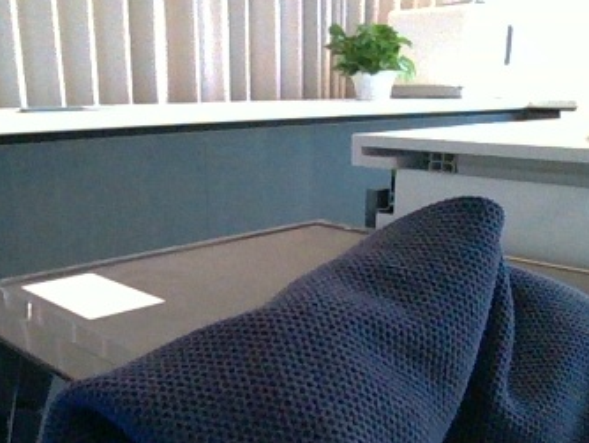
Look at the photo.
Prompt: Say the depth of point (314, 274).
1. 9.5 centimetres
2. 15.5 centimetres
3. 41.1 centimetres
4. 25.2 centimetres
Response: 1. 9.5 centimetres

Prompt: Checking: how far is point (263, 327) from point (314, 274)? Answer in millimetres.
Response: 19 millimetres

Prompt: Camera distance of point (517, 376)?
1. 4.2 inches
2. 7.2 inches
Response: 1. 4.2 inches

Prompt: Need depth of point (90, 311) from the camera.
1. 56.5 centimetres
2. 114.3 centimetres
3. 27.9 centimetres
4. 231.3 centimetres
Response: 1. 56.5 centimetres

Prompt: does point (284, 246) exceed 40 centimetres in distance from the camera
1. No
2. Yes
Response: 2. Yes

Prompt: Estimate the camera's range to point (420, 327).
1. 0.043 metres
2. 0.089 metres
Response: 2. 0.089 metres

